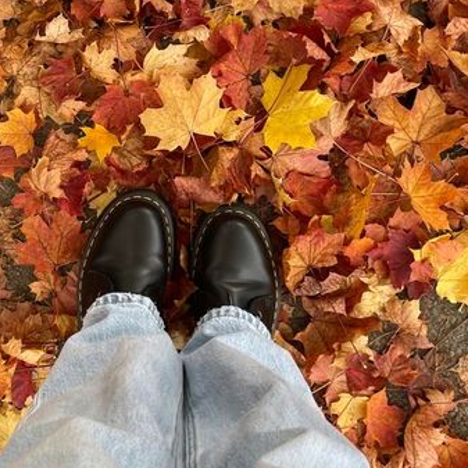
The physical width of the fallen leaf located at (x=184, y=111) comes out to 0.1 m.
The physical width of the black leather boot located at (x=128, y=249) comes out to 0.1 m.
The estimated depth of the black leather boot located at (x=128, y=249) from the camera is 1.3 m.
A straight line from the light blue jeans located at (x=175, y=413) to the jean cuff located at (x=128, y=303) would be 0.2 m long.
